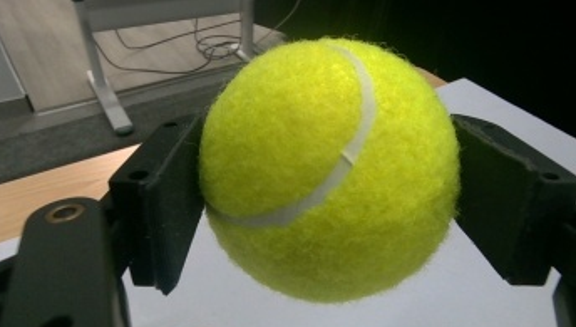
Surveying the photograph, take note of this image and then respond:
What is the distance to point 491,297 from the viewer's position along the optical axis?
287 millimetres

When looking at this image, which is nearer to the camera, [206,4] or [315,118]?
[315,118]

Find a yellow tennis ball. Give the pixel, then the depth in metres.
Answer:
(330, 166), 0.079 metres

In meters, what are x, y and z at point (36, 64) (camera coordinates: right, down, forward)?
(-1.244, -0.488, 1.826)

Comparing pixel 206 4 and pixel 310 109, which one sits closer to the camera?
pixel 310 109

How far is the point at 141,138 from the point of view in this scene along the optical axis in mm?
1464

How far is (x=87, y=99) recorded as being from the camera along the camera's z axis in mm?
1634

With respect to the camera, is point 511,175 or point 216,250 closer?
point 511,175

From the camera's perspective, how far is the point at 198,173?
102 mm

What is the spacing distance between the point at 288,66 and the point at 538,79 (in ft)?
4.153

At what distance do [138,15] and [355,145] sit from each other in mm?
1722

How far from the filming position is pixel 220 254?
0.973 feet

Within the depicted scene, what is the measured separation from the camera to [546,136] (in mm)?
487

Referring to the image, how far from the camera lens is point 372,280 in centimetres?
8.6

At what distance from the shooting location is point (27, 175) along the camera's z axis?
4.113 feet

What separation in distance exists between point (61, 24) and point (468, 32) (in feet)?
7.407

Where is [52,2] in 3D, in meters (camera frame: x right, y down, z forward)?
(-1.579, -1.080, 2.487)

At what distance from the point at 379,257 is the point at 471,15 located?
143.0cm
